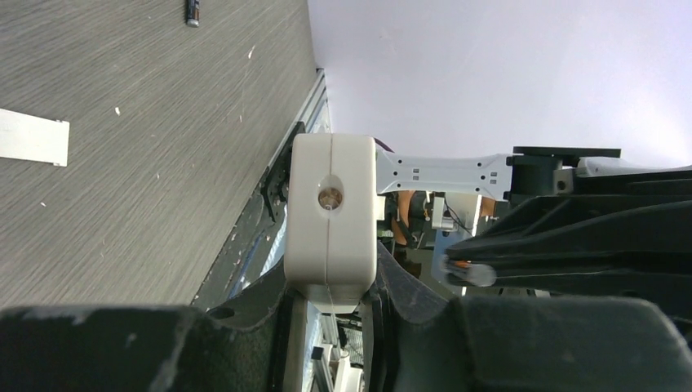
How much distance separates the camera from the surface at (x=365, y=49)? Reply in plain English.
The distance between the camera and the surface at (x=365, y=49) comes out to 74.3 centimeters.

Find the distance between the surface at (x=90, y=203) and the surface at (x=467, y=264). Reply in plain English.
A string stretched from the surface at (x=90, y=203) to the surface at (x=467, y=264) would measure 23.8 centimeters.

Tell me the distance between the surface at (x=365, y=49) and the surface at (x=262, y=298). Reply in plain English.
Taking depth into account, the surface at (x=365, y=49) and the surface at (x=262, y=298) are 74.2 centimeters apart.

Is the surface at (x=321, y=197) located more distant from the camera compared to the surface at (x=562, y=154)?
no

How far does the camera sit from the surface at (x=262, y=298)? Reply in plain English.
The range from the camera to the surface at (x=262, y=298) is 8.4 centimeters.

